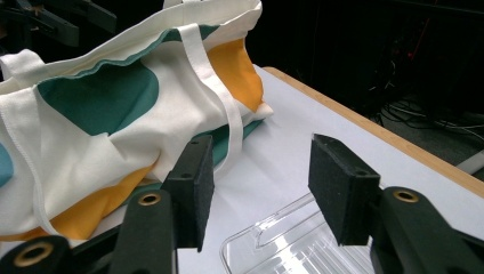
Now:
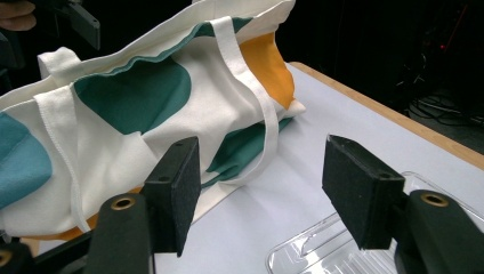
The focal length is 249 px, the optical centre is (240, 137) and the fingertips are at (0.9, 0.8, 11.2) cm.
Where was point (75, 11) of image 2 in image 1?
[45, 15]
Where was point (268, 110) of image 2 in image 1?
[232, 113]
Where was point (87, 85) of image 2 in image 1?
[51, 87]
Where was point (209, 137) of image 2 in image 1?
[176, 138]
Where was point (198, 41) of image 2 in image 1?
[167, 45]
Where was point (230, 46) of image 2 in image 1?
[197, 51]
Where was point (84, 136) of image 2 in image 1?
[49, 137]
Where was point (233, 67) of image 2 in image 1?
[200, 72]
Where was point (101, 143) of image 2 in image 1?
[67, 144]
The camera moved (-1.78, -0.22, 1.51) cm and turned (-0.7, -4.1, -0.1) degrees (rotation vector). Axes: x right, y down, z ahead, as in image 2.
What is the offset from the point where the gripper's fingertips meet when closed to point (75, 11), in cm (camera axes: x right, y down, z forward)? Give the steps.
Same point in image 1: (45, 15)
Lens distortion: small
Corrected for the turn = (45, 15) rotated by (0.7, 4.1, 0.1) degrees = (71, 17)
Parallax in y = 17 - 11 = 6 px, too small to triangulate
Depth by eye ~ 23.1 cm
Right of the camera ~ -15.5 cm
Down from the camera ~ -11.8 cm
From the fingertips = (right, down, depth) - fingertips = (-15.5, -11.8, 23.1) - (0.9, 0.8, 11.2) = (-16.4, -12.6, 11.9) cm
Between the fingers? no
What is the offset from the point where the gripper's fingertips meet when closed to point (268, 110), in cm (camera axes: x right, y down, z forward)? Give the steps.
Same point in image 1: (232, 113)
Lens distortion: small
Corrected for the turn = (232, 113) rotated by (0.7, 4.1, 0.1) degrees = (250, 110)
Parallax in x = 250 - 268 = -18 px
Pixels from centre = 250 - 240 = 10 px
Depth = (focal length * move right - pixels from centre * move ahead) / parallax = (249 * (-1.78) - 10 * 1.51) / (-18) = (-443.22 - 15.1) / (-18) = -458.32 / (-18) = 25.5 cm
Right of the camera = (x - centre x) * depth / focal length = (268 - 240) * 25.5 / 249 = 2.9 cm
Down from the camera = (y - centre y) * depth / focal length = (110 - 137) * 25.5 / 249 = -2.8 cm
From the fingertips = (right, down, depth) - fingertips = (2.9, -2.8, 25.5) - (0.9, 0.8, 11.2) = (2.0, -3.6, 14.3) cm
Between the fingers? no
